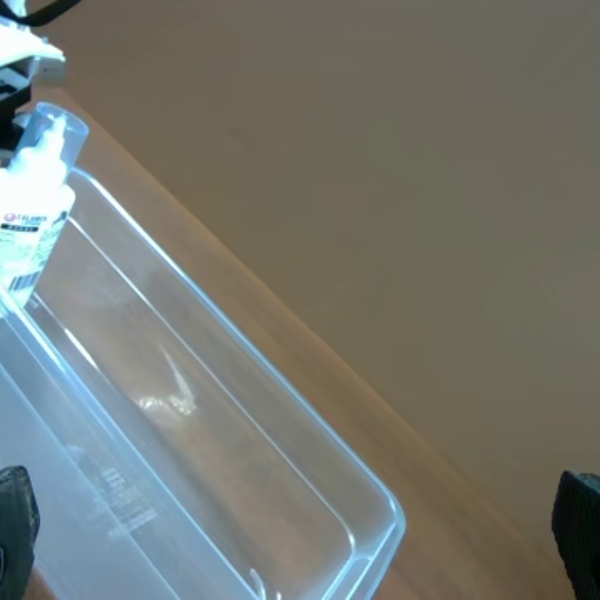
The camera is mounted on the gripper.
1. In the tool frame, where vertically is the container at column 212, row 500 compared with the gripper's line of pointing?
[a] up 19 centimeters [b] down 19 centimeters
b
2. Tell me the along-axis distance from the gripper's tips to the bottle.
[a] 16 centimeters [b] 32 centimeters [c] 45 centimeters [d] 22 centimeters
d
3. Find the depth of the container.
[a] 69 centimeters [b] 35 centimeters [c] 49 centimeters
b
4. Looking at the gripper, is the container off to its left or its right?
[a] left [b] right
a
